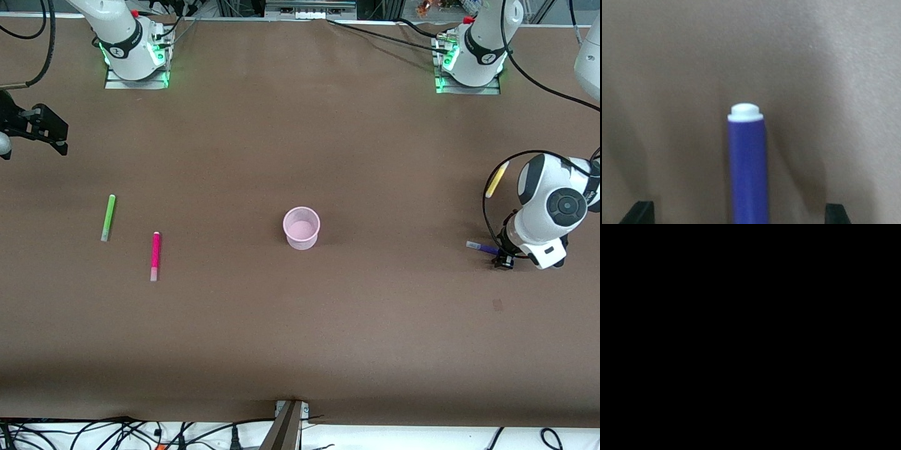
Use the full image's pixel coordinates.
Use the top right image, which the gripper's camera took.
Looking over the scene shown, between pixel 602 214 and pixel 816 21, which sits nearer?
pixel 816 21

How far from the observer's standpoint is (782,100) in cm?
15.4

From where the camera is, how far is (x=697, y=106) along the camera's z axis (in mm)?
158

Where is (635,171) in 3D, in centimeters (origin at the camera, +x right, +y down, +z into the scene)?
(-5.2, 2.7, 16.5)

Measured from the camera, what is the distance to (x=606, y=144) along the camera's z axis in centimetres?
16.5

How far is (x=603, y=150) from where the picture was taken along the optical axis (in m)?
0.165

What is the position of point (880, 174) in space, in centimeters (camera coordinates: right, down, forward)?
(5.5, 2.6, 15.4)

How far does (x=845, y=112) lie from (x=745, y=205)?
0.058 metres

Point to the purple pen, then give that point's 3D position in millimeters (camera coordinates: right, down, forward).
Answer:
(748, 203), at (-1, 38, 155)

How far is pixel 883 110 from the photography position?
150mm

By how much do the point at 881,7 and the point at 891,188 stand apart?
7.7 centimetres

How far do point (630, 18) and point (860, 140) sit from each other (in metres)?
0.113

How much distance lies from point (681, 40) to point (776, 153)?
0.064 metres

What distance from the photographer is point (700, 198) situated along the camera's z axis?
164 millimetres

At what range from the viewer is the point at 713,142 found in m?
0.160

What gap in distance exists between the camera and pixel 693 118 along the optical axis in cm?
15.9
